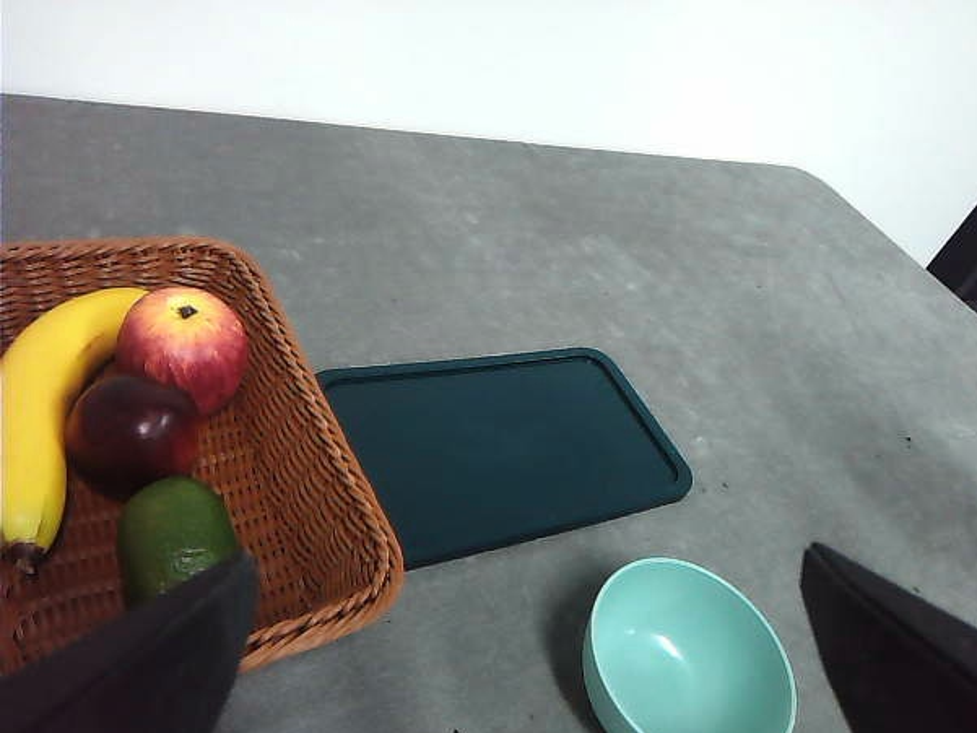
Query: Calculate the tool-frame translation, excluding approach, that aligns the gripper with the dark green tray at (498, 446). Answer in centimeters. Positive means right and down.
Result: -2.6, 15.4
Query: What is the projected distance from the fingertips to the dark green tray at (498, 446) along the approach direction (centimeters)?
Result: 38.2
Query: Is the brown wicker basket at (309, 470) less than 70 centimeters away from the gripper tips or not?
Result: yes
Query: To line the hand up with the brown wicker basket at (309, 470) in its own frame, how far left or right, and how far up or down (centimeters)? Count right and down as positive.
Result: -12.5, 11.5
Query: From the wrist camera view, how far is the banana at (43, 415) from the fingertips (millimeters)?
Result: 354
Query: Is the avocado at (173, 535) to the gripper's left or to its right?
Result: left
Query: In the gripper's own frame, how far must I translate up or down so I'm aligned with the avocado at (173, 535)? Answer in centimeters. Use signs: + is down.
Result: 11.0
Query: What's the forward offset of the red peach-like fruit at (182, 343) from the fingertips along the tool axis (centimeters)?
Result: 28.5
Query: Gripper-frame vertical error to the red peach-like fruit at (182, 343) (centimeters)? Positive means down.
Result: 4.7
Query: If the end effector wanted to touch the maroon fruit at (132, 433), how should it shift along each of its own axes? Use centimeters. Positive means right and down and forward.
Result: -19.9, 7.7, 23.2
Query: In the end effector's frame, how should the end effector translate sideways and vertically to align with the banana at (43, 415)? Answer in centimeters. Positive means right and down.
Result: -24.8, 7.2
